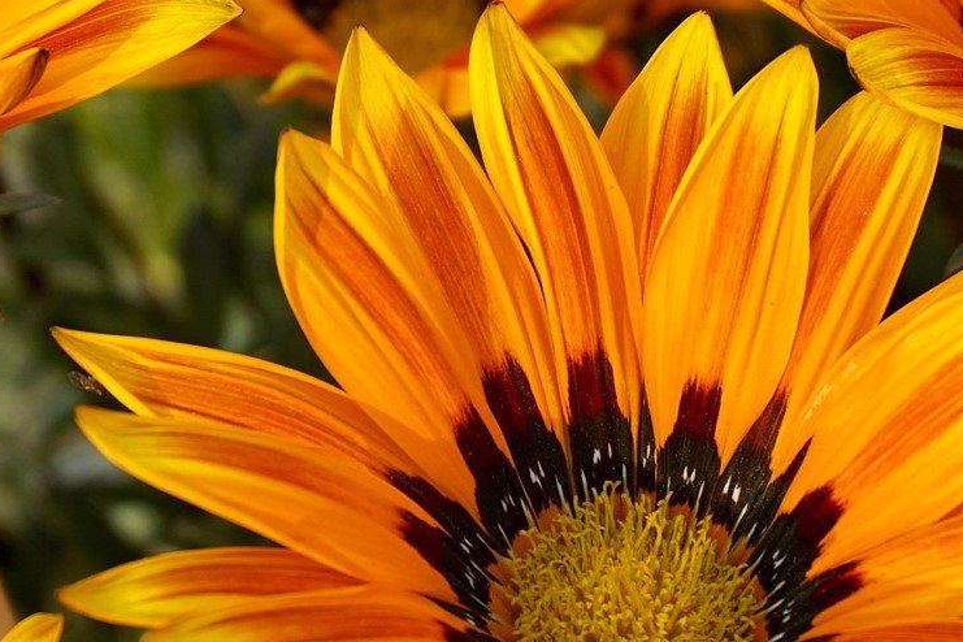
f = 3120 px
Prompt: please estimate depth for point 919,565
[meters] Format: JSON
Response: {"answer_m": 0.253}

Prompt: Point 213,313: more than 0.8 metres from the lens or not? Format: JSON
Response: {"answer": false}

Prompt: How far away does the striped petal at 563,220 sit from the point where this was shot in meters? Format: JSON
Response: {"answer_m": 0.270}

Prompt: What depth would a depth sensor at the camera report for the yellow pollen center at 627,603 in meters? Format: JSON
Response: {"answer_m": 0.276}

Prompt: Find the distance between point 637,471 and the camera. [meters] Format: JSON
Response: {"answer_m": 0.284}

